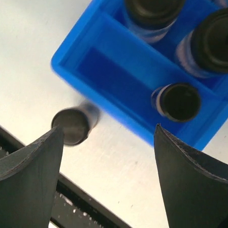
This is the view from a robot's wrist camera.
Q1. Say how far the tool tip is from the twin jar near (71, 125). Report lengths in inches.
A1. roughly 3.6in

